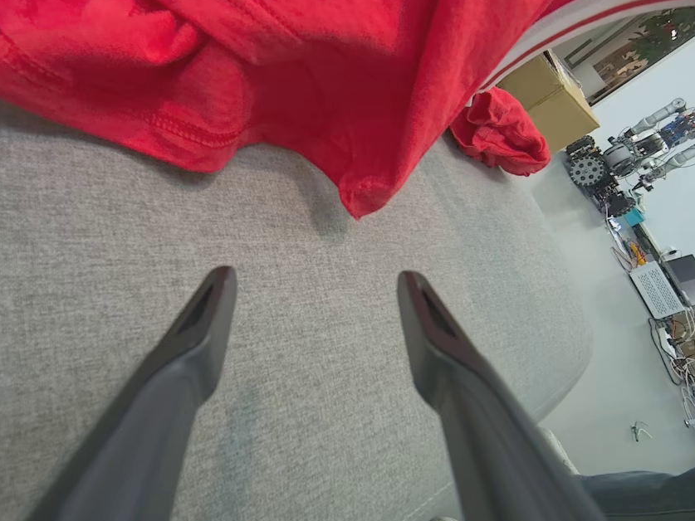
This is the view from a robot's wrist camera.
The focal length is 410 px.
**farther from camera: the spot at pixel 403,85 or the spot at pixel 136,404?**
The spot at pixel 403,85.

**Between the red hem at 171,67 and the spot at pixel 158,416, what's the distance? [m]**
0.116 meters.

